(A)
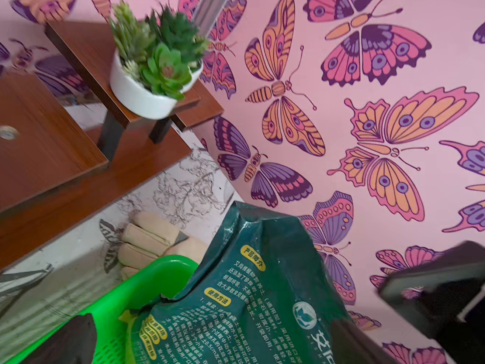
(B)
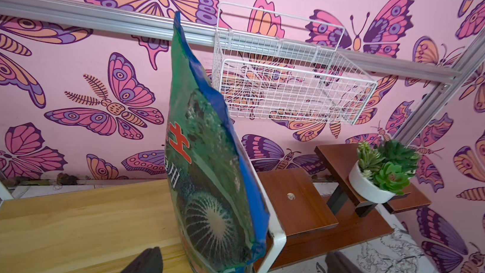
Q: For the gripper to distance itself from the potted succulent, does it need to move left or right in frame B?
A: left
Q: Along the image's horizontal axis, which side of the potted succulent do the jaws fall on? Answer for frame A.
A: right
